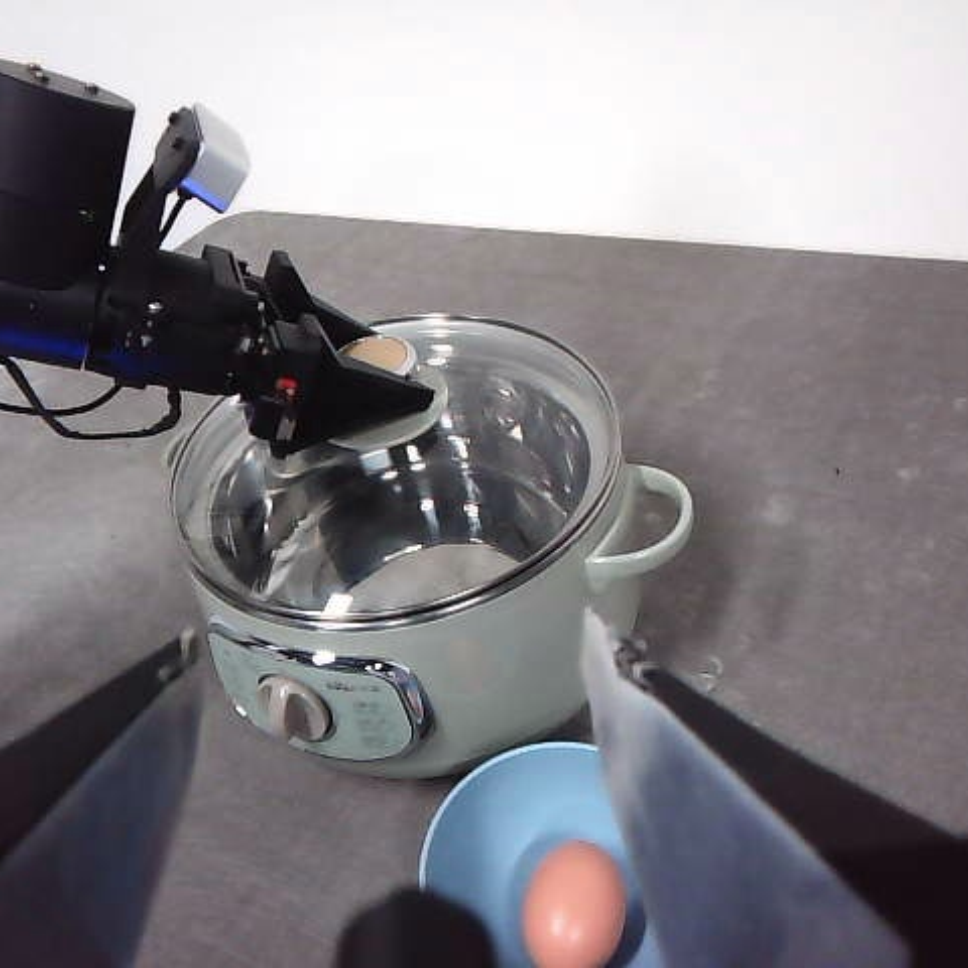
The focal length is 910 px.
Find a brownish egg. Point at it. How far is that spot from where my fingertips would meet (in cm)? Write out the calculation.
Where the fingertips would meet: at (400, 656), depth ≈ 13.4 cm
Brownish egg: at (571, 900), depth ≈ 37.6 cm
Ahead = object depth − fingertip depth = 37.6 − 13.4 = 24.2 cm
Right of the fingertips ≈ 7.0 cm
Down from the fingertips ≈ 14.7 cm
Total distance = √(ahead² + right² + down²) = √(24.2² + 7.0² + 14.7²) = 29.2 cm
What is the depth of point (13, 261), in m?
0.332
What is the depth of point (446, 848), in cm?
39.7
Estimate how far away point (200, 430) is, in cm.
51.3
